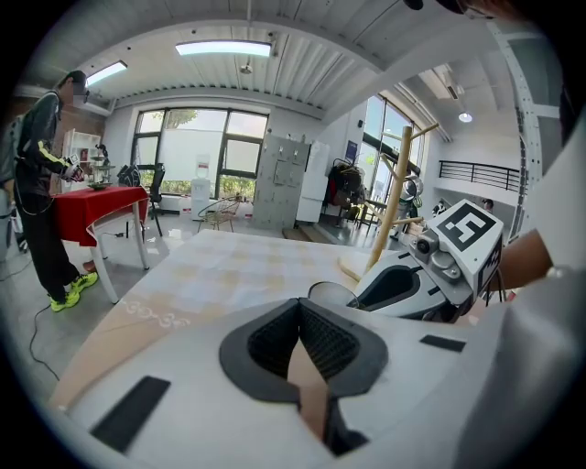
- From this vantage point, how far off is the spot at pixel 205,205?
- about 249.2 cm
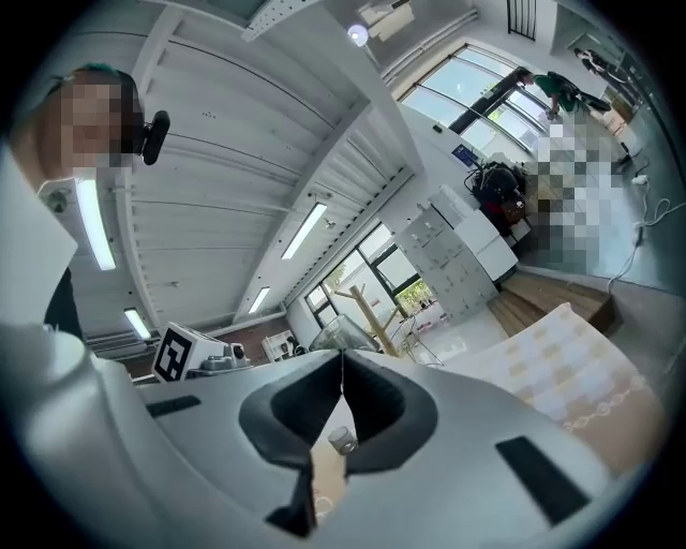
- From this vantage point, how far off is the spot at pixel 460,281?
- about 223.2 cm
